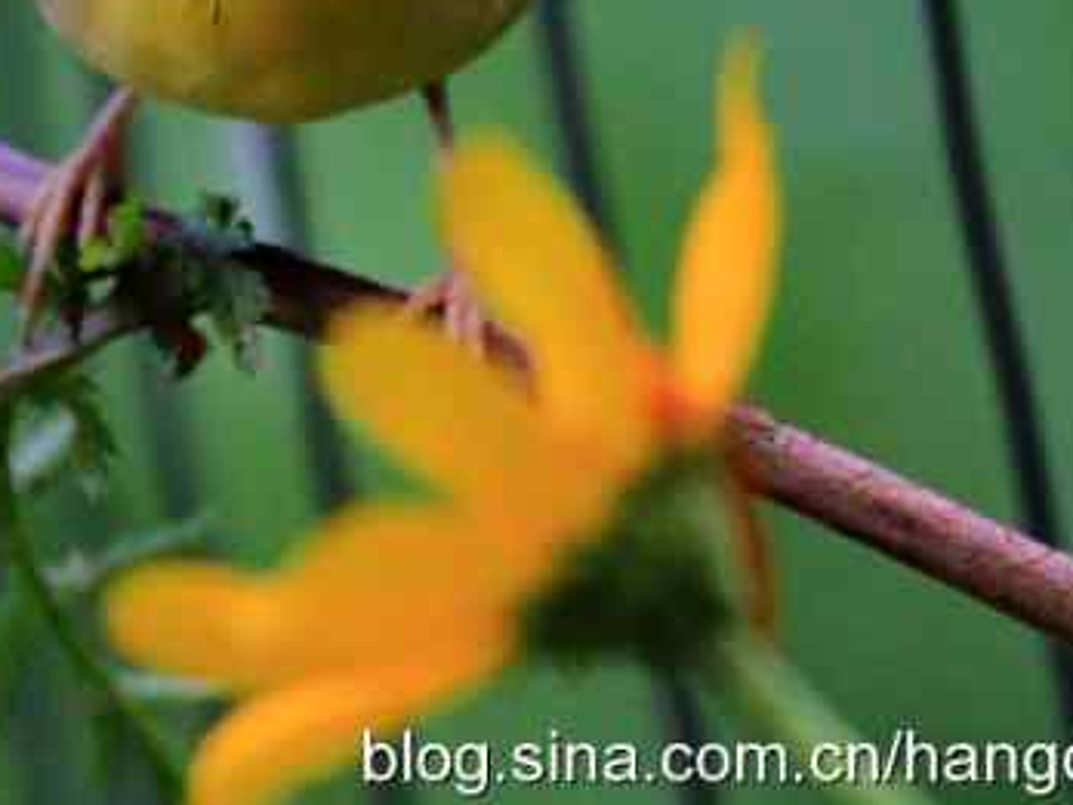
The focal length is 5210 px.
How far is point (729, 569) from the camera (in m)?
0.405
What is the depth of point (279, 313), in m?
0.585
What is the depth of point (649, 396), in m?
0.392
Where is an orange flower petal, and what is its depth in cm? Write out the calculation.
Pixel: (319, 599)
Endpoints: (112, 639), (541, 559)
Size in the image = √((541 − 112)² + (639 − 559)²) = 436 px
Physical size ≈ 3.2 cm
Depth = focal length × physical size ÷ size in the image = 5210 × 3.2 ÷ 436 = 38.2 cm
